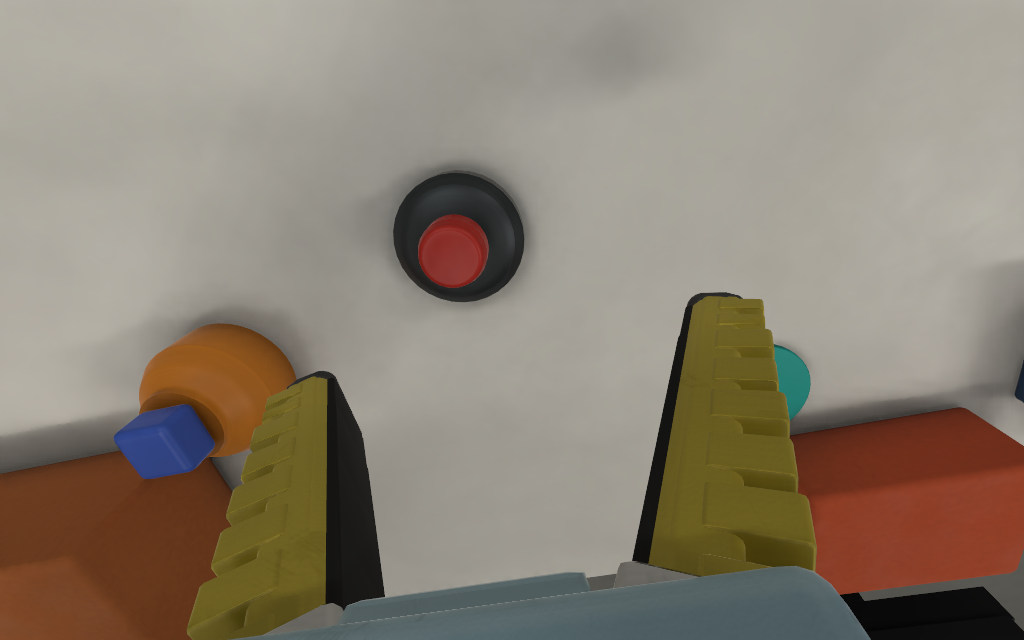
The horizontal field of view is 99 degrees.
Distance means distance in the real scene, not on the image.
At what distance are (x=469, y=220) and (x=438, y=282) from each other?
0.157 ft

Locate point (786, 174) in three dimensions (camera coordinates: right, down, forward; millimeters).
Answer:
(204, -108, 328)

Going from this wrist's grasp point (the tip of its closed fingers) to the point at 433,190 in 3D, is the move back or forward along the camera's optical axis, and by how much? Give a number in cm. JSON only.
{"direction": "forward", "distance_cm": 17.4}

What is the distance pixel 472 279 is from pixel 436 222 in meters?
0.045

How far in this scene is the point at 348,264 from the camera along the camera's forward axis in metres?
0.363

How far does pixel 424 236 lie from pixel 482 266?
0.043 meters

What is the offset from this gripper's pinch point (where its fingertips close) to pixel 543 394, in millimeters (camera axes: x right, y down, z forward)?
(30, 53, 273)

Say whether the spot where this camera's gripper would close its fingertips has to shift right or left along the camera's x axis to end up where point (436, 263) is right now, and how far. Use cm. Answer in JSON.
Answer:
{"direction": "left", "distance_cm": 5.1}

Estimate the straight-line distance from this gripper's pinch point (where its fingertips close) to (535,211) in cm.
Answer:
22.7

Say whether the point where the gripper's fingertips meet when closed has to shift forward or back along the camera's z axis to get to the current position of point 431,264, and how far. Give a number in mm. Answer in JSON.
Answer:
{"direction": "forward", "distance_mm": 158}

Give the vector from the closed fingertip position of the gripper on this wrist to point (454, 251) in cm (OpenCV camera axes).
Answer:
(-3.8, -6.2, 15.4)

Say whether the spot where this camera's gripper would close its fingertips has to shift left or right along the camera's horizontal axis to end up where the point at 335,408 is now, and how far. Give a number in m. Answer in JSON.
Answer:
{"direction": "left", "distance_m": 0.048}

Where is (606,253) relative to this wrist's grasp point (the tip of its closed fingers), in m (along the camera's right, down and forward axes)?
(0.076, -0.070, 0.216)

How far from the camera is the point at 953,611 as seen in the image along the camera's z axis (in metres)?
1.070

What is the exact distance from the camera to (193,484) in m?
0.421

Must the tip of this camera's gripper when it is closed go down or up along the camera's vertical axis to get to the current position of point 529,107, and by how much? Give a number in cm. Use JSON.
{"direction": "up", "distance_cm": 16.7}

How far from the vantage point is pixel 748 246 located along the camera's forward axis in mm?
351

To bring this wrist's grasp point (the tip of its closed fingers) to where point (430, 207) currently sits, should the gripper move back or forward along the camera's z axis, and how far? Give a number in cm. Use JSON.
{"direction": "forward", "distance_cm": 17.5}

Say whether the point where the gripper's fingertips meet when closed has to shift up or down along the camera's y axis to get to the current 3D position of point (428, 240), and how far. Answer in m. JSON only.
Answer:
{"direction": "up", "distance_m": 0.069}

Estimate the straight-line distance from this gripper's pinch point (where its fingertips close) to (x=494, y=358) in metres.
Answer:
0.259
